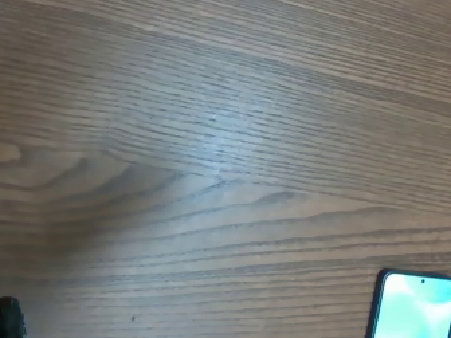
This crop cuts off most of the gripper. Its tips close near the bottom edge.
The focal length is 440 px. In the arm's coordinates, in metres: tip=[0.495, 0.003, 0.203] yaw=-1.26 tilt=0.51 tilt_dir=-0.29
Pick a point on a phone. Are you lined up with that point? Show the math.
Phone: at (415, 301)
Going straight down, the gripper lands at: (143, 205)
Offset right in the picture ≈ 0.214 m
Offset up in the picture ≈ -0.082 m
Picture right, in the arm's axes = (cos(yaw), sin(yaw)) = (cos(-1.26), sin(-1.26)) = (0.306, -0.952)
Picture up, in the arm's axes = (-sin(yaw), cos(yaw)) = (0.952, 0.306)
Move = offset right × picture right + offset up × picture up = 0.214 × (0.306, -0.952) + (-0.082) × (0.952, 0.306) = (-0.013, -0.229) m
New position = tip + move = (0.495, 0.003) + (-0.013, -0.229) = (0.482, -0.226) m
Length of the move = √((-0.013)² + (-0.229)²) = 0.229 m
Lined up (within 0.02 m)? 0.229 ≥ 0.02, so no
